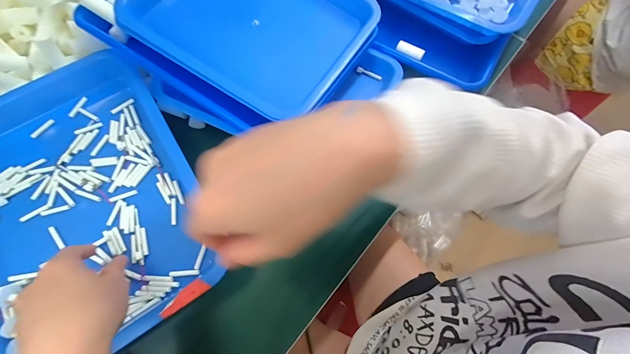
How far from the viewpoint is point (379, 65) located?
0.40 metres

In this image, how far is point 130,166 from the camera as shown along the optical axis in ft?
1.08

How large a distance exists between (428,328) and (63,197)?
48.2cm

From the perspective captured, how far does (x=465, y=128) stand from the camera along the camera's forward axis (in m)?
0.14

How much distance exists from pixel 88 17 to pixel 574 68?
1103 millimetres

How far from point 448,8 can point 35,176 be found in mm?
585

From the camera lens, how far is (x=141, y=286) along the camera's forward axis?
29.0 centimetres

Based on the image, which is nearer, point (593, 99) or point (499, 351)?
point (499, 351)

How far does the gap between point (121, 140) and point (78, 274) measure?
188mm

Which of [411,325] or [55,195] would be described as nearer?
[55,195]

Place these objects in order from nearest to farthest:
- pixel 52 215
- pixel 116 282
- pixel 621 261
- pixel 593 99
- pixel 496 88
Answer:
1. pixel 621 261
2. pixel 116 282
3. pixel 52 215
4. pixel 496 88
5. pixel 593 99

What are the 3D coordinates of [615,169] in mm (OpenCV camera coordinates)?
(200, -5, 183)

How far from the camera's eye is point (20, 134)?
1.146 ft

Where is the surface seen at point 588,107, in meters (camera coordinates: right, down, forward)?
(0.878, -0.223, 0.888)

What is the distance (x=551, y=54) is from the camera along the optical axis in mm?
800

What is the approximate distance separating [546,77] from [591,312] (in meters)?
0.91

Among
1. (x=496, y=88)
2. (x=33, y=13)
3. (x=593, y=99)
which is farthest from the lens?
(x=593, y=99)

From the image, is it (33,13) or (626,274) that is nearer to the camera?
(626,274)

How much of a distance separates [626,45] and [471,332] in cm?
83.7

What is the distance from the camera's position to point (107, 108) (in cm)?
35.6

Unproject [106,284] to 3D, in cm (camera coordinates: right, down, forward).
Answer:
(-16.5, 8.5, 21.9)

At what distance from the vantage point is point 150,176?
1.069 ft

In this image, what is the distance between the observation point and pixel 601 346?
0.17 meters
